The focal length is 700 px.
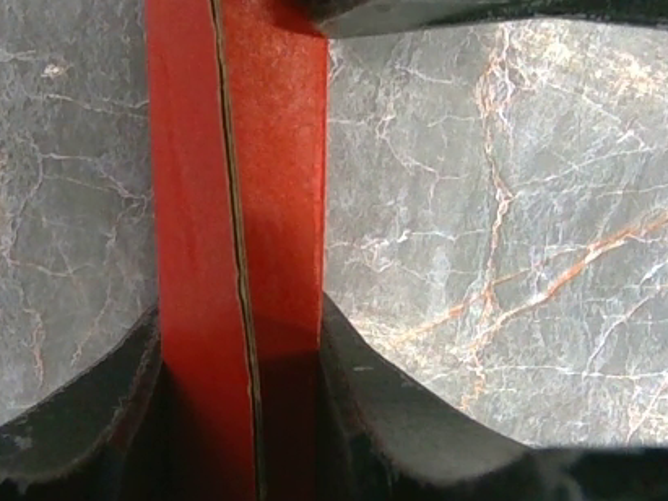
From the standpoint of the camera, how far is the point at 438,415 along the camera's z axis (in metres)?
0.09

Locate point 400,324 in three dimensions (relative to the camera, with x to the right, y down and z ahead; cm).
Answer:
(1.7, 2.0, 19.3)

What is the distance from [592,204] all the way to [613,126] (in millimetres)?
20

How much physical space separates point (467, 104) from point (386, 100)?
0.02m

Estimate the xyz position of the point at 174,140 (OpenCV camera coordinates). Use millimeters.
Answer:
(-22, -15, 93)

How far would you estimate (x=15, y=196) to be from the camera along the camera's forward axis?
0.561 ft

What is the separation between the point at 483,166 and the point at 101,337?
0.360 ft

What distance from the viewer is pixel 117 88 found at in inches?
6.58

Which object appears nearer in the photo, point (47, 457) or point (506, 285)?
point (47, 457)

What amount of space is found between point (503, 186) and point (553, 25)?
4.1 centimetres

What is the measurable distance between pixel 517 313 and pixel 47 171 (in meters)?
0.13

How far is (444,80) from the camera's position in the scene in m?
0.18

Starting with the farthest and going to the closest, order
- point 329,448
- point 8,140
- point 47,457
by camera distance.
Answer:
point 8,140 → point 329,448 → point 47,457

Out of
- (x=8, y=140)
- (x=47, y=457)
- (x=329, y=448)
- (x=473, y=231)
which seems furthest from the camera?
(x=473, y=231)

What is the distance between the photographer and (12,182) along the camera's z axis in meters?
0.17

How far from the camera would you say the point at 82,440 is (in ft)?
0.24

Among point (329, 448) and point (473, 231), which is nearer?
point (329, 448)

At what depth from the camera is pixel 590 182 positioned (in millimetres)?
189

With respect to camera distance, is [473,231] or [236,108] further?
[473,231]

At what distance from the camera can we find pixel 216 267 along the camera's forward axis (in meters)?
0.10

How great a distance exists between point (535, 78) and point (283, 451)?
116mm

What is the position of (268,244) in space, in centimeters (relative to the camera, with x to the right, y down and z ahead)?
(-1.0, -0.1, 10.2)

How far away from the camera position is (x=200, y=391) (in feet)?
0.34
